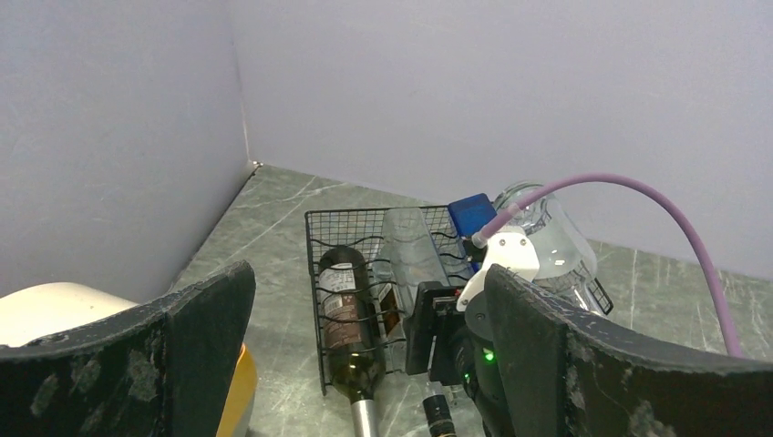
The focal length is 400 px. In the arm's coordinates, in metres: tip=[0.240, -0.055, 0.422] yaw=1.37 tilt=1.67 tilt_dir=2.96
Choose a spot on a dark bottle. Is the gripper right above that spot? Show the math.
Dark bottle: at (355, 350)
Spot straight below the gripper: below the picture
Error right in the picture ≈ 0.016 m
Error up in the picture ≈ 0.135 m
Picture right, in the arm's axes = (cos(yaw), sin(yaw)) = (cos(1.37), sin(1.37)) = (0.199, 0.980)
Picture up, in the arm's axes = (-sin(yaw), cos(yaw)) = (-0.980, 0.199)
Move = error right × picture right + error up × picture up = 0.016 × (0.199, 0.980) + 0.135 × (-0.980, 0.199) = (-0.129, 0.043) m
Goal = tip + move = (0.240, -0.055) + (-0.129, 0.043) = (0.111, -0.012) m
Distance to move = √((-0.129)² + 0.043²) = 0.136 m
Lined up (within 0.02 m)? 0.136 ≥ 0.02, so no
